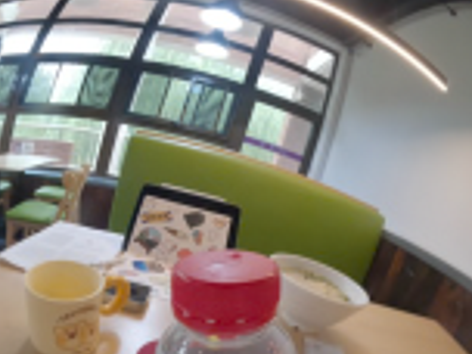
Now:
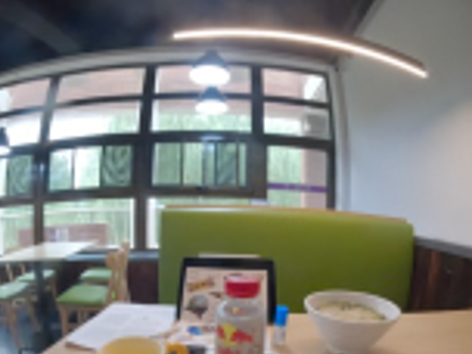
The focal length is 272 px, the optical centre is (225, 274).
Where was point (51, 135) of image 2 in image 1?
[43, 47]
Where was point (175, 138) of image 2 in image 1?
[164, 71]
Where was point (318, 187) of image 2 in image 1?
[293, 154]
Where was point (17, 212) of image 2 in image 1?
out of view
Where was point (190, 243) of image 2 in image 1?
[153, 174]
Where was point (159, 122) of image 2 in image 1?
[153, 53]
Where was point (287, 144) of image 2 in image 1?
[274, 105]
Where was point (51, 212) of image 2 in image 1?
[21, 124]
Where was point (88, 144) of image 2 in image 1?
[76, 61]
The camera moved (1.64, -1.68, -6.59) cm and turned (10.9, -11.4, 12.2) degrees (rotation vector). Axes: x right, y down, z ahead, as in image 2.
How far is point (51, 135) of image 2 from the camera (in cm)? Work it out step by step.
Match in image 1: (43, 47)
Lens distortion: too large to triangulate
Depth by eye ≈ 249.8 cm
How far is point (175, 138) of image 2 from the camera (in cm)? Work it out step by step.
Match in image 1: (164, 71)
Lens distortion: too large to triangulate
Depth by eye ≈ 273.1 cm
